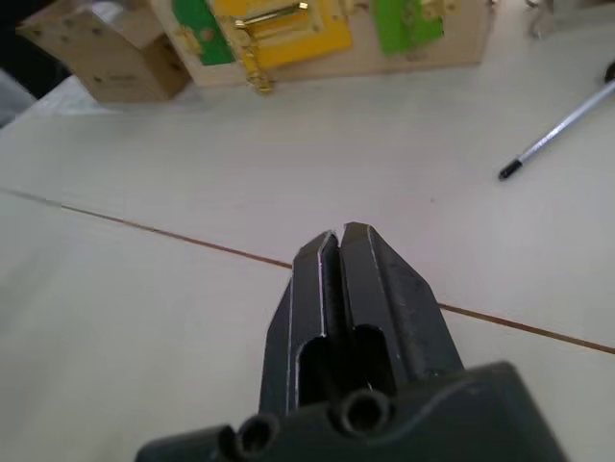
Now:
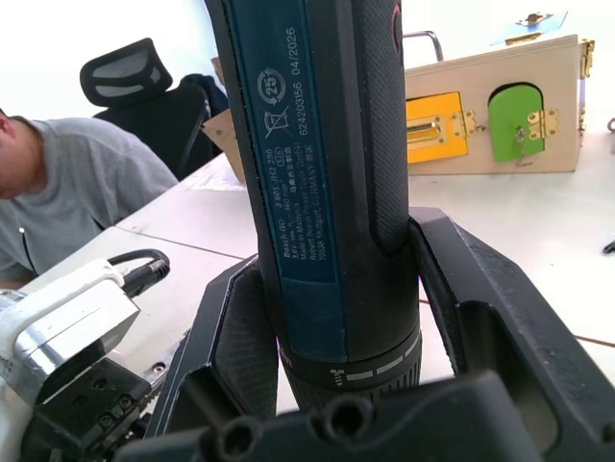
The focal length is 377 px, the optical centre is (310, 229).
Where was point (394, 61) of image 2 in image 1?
moved
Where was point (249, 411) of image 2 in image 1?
on the gripper
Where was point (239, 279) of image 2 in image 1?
on the gripper
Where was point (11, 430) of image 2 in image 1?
out of view
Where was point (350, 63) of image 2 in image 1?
out of view
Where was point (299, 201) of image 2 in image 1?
moved
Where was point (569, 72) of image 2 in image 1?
out of view
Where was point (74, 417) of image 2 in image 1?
out of view
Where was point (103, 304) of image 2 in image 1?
out of view
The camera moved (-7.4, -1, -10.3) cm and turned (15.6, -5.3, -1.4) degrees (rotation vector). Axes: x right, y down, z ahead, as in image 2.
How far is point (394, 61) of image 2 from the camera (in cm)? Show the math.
Same point in image 1: it moved, so can't triangulate
Depth by eye: about 6.6 cm
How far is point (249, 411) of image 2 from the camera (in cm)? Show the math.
Same point in image 1: it moves with the camera, so can't triangulate
Depth by eye: about 6.6 cm
